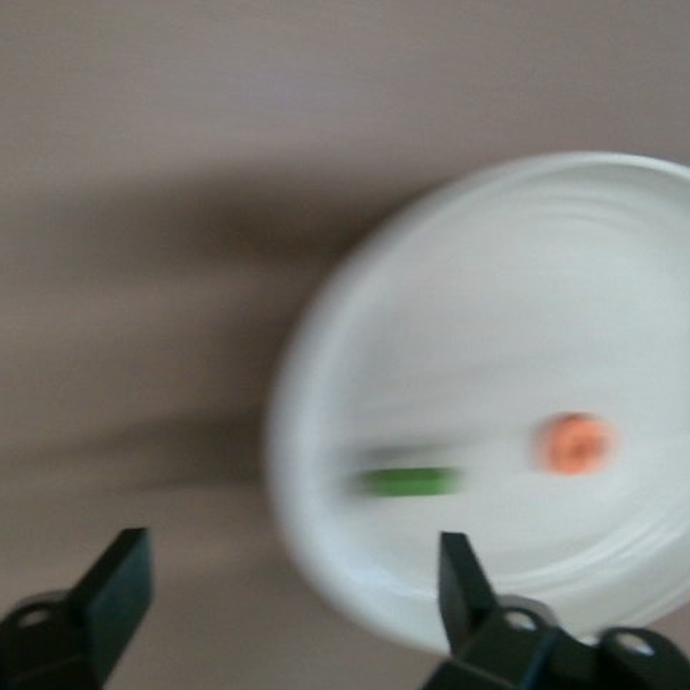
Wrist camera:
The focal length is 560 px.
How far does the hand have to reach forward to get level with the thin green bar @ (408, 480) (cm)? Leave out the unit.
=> 5.2
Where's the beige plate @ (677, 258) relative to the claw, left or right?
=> right
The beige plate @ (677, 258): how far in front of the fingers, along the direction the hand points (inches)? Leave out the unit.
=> 1.7
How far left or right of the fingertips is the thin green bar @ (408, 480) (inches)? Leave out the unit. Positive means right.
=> 1.6
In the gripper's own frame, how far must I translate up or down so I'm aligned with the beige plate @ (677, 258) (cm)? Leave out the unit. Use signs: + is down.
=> -8.7
